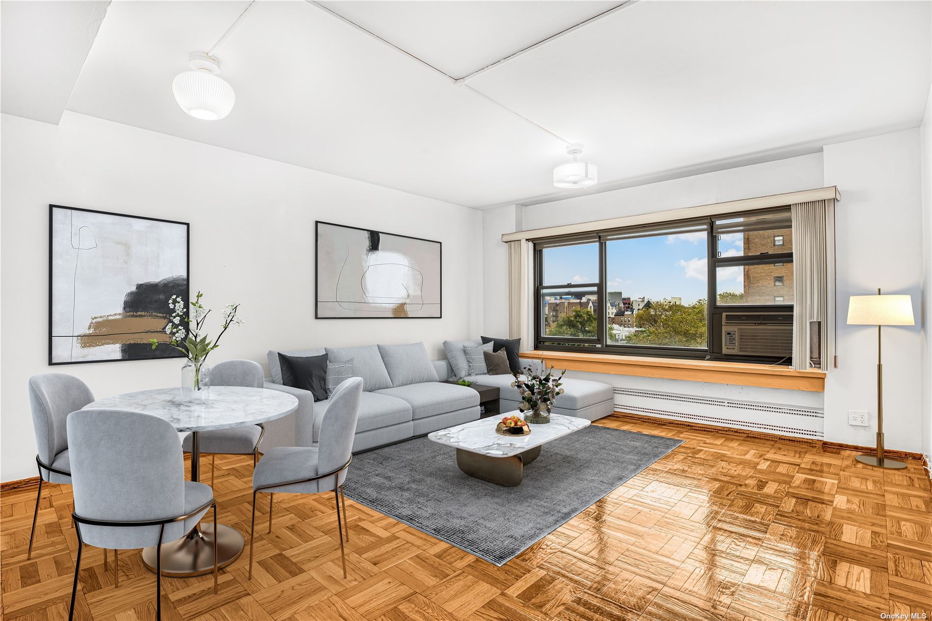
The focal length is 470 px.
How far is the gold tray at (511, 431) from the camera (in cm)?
348.0
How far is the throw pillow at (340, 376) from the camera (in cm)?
446.1
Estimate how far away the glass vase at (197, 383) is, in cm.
251.6
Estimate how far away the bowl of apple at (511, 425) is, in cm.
347.1
